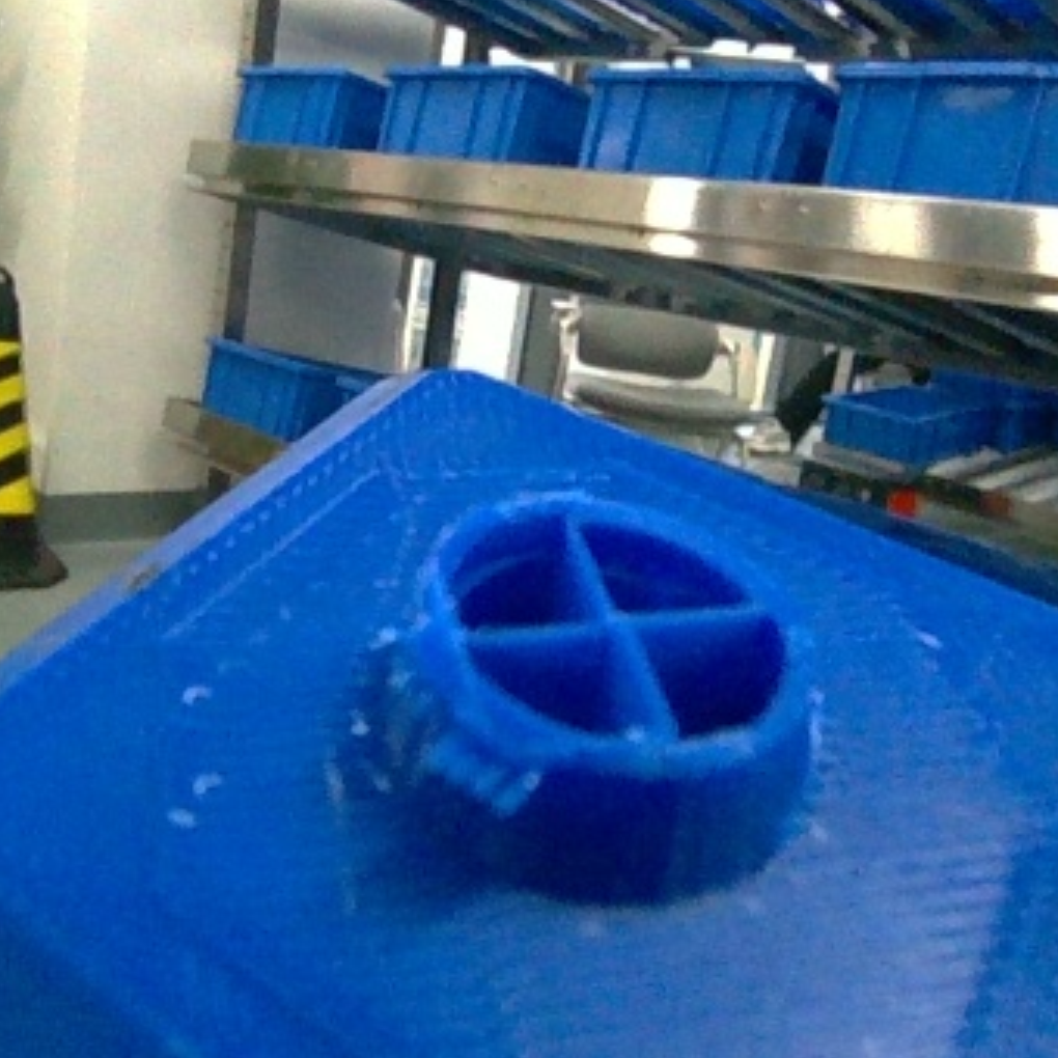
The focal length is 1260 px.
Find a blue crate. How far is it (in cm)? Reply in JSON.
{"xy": [679, 122], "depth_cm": 169.7}
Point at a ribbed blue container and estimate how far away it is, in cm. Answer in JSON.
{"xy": [997, 132], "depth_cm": 137.6}
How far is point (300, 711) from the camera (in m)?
0.082
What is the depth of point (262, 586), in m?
0.090
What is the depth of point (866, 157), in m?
1.495
